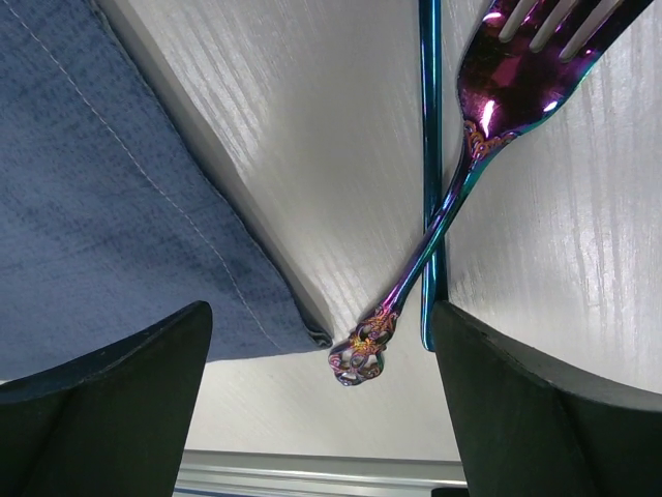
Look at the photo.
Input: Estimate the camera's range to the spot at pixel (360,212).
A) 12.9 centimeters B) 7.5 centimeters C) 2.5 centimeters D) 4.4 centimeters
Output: A
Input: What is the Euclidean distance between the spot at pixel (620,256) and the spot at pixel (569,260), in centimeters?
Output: 1.4 centimeters
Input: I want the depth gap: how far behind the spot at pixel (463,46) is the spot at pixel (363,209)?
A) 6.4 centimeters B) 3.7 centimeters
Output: B
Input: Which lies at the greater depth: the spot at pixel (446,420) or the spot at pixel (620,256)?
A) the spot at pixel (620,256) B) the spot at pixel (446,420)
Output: B
